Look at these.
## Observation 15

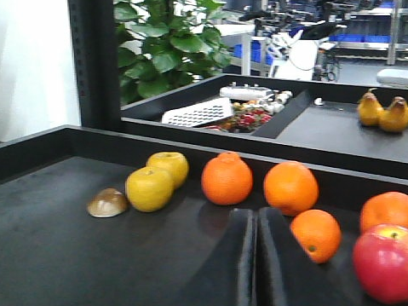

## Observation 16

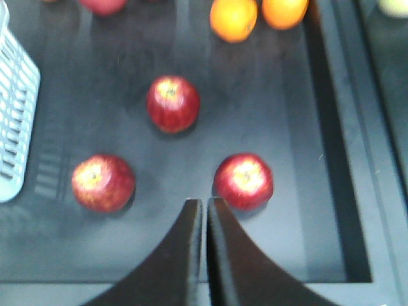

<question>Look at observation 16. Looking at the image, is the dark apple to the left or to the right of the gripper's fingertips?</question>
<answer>Left</answer>
